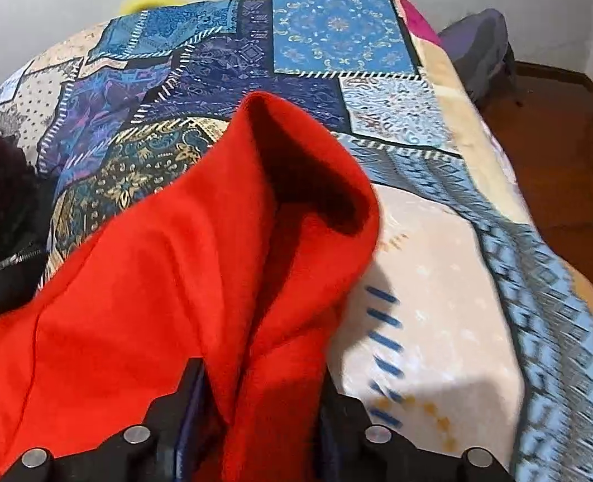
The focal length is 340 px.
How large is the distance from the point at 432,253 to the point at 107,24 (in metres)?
0.653

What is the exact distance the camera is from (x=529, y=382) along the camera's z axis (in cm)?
11.9

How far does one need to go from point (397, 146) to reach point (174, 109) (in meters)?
0.213

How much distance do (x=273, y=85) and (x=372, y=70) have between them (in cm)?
13.4

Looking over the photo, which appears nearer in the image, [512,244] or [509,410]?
[509,410]

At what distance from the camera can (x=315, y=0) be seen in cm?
43.4

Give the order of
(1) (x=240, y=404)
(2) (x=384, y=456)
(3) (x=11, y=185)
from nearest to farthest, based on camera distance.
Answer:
(2) (x=384, y=456), (1) (x=240, y=404), (3) (x=11, y=185)

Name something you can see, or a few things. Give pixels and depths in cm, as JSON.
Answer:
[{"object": "bed", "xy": [431, 340], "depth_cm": 13.0}]

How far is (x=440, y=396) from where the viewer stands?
11.9cm

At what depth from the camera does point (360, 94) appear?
1.270 ft

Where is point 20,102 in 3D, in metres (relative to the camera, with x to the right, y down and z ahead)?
(-0.421, -0.242, 0.385)

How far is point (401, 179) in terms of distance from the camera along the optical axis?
0.277 metres

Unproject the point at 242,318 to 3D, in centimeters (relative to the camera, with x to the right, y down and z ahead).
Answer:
(-1.5, 2.2, 9.4)

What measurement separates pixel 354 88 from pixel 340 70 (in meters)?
0.041

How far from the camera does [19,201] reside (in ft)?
0.942

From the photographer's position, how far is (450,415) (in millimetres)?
115

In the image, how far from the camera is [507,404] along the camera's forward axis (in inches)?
4.55

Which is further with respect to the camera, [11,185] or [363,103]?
[363,103]
